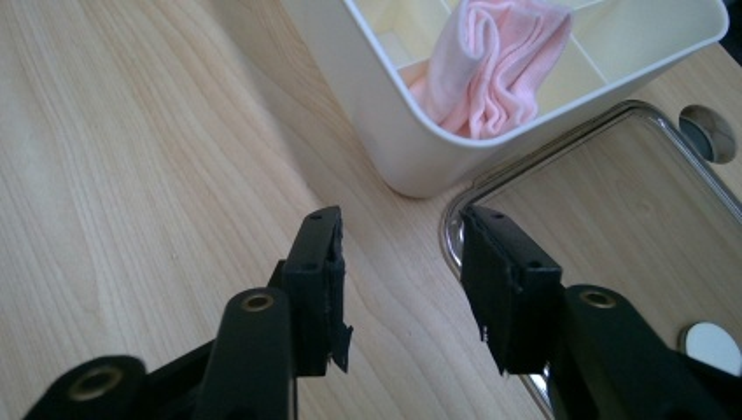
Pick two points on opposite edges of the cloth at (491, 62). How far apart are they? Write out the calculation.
Real size: about 4.9 cm
Edges: (437, 40), (539, 83)
Apparent size = sqrt((539 - 437)^2 + (83 - 40)^2) = 111 px
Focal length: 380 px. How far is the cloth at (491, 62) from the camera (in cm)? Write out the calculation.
Depth = focal length * real size / apparent size = 380 * 4.9 / 111 = 16.8 cm
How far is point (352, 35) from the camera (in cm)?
16.0
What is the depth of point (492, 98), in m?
0.168
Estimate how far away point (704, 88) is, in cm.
29.3
